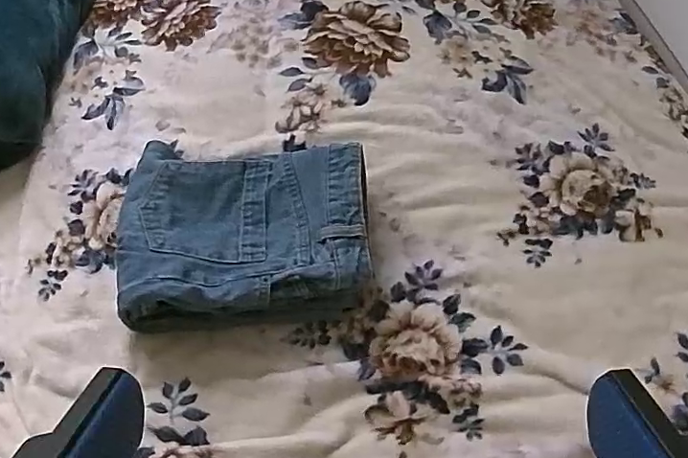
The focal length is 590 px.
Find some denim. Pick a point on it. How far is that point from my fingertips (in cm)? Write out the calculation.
Where the fingertips would meet: at (367, 368), depth ≈ 12.9 cm
Denim: at (236, 240), depth ≈ 59.3 cm
Forward = object depth − fingertip depth = 59.3 − 12.9 = 46.4 cm
Right of the fingertips ≈ -12.9 cm
Down from the fingertips ≈ 0.0 cm
Total distance = √(forward² + right² + down²) = √(46.4² + (-12.9)² + 0.0²) = 48.2 cm
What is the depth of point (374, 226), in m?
0.650
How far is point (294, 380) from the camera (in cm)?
54.8
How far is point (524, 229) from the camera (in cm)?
64.9
